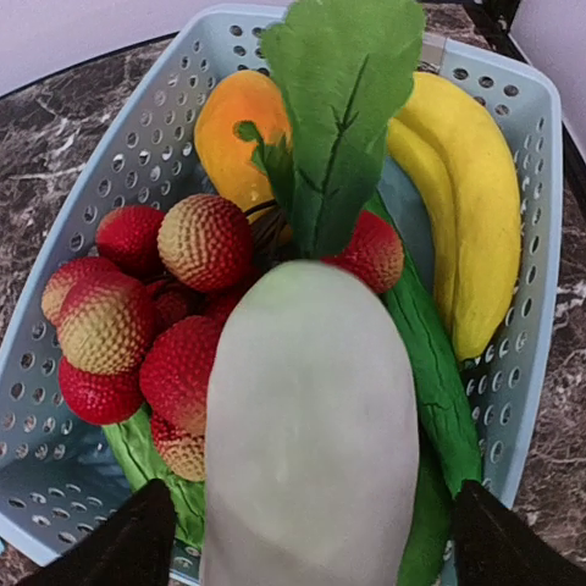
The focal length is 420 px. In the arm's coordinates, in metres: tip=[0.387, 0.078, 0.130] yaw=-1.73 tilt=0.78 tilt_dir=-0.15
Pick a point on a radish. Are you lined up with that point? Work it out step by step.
Radish: at (313, 444)
Going straight down, the gripper lands at: (315, 506)
Offset right in the picture ~ 0.000 m
Offset up in the picture ~ 0.016 m
Picture right, in the arm's axes = (cos(yaw), sin(yaw)) = (cos(-1.73), sin(-1.73)) = (-0.159, -0.987)
Picture up, in the arm's axes = (-sin(yaw), cos(yaw)) = (0.987, -0.159)
Move = offset right * picture right + offset up * picture up = 0.000 * (-0.159, -0.987) + 0.016 * (0.987, -0.159) = (0.016, -0.003) m
New position = tip + move = (0.387, 0.078) + (0.016, -0.003) = (0.403, 0.075) m
Distance to move = sqrt(0.016**2 + (-0.003)**2) = 0.016 m
Lined up (within 0.02 m)? 0.016 < 0.02, so yes
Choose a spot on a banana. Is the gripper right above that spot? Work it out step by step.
Banana: at (440, 110)
Going straight down, the gripper lands at: (315, 506)
Offset right in the picture ~ 0.063 m
Offset up in the picture ~ 0.167 m
Picture right, in the arm's axes = (cos(yaw), sin(yaw)) = (cos(-1.73), sin(-1.73)) = (-0.159, -0.987)
Picture up, in the arm's axes = (-sin(yaw), cos(yaw)) = (0.987, -0.159)
Move = offset right * picture right + offset up * picture up = 0.063 * (-0.159, -0.987) + 0.167 * (0.987, -0.159) = (0.155, -0.089) m
New position = tip + move = (0.387, 0.078) + (0.155, -0.089) = (0.542, -0.011) m
Distance to move = sqrt(0.155**2 + (-0.089)**2) = 0.179 m
Lined up (within 0.02 m)? 0.179 >= 0.02, so no
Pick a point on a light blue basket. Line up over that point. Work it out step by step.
Light blue basket: at (47, 481)
Going straight down, the gripper lands at: (315, 506)
Offset right in the picture ~ -0.136 m
Offset up in the picture ~ -0.016 m (as if seen from straight overhead; perspective puts the point's pixel above the landing spot)
Picture right, in the arm's axes = (cos(yaw), sin(yaw)) = (cos(-1.73), sin(-1.73)) = (-0.159, -0.987)
Picture up, in the arm's axes = (-sin(yaw), cos(yaw)) = (0.987, -0.159)
Move = offset right * picture right + offset up * picture up = -0.136 * (-0.159, -0.987) + (-0.016) * (0.987, -0.159) = (0.006, 0.137) m
New position = tip + move = (0.387, 0.078) + (0.006, 0.137) = (0.393, 0.215) m
Distance to move = sqrt(0.006**2 + 0.137**2) = 0.137 m
Lined up before the move (within 0.02 m)? 0.137 >= 0.02, so no
